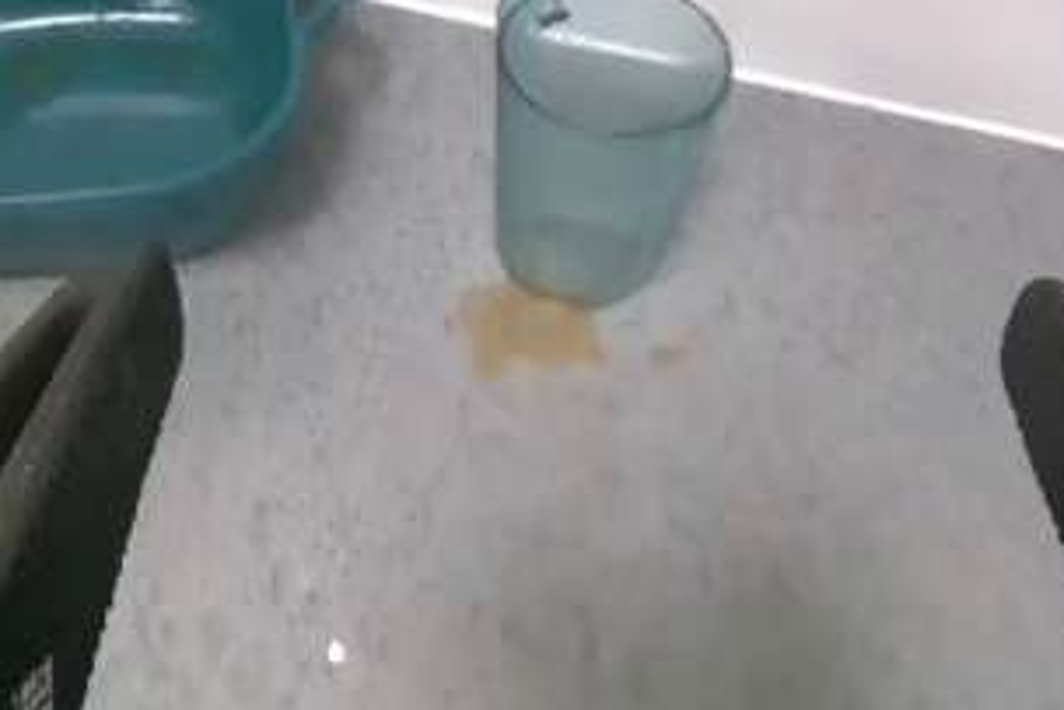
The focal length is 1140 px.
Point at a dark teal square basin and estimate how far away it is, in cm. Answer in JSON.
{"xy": [29, 61], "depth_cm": 52.8}
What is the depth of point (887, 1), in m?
0.511
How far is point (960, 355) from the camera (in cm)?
47.1
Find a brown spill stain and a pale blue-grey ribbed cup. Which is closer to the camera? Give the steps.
Brown spill stain: pixel (537, 337), depth ≈ 46.3 cm
Pale blue-grey ribbed cup: pixel (603, 138), depth ≈ 38.1 cm
Compare the depths: 38.1 < 46.3
Answer: pale blue-grey ribbed cup
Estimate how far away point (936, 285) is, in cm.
49.1
